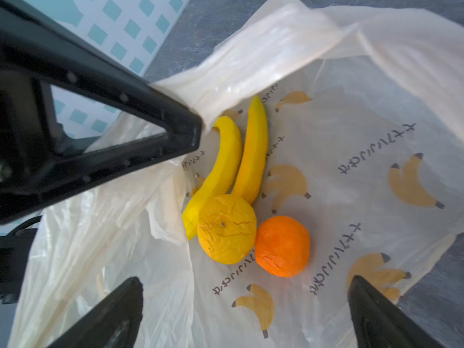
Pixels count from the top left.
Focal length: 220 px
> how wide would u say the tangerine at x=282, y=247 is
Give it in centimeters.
5.9cm.
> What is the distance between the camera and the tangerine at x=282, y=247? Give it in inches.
8.8in.
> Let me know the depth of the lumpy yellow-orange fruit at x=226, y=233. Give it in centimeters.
22.0cm.
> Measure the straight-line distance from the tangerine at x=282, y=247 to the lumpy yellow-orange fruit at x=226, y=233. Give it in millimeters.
59mm.
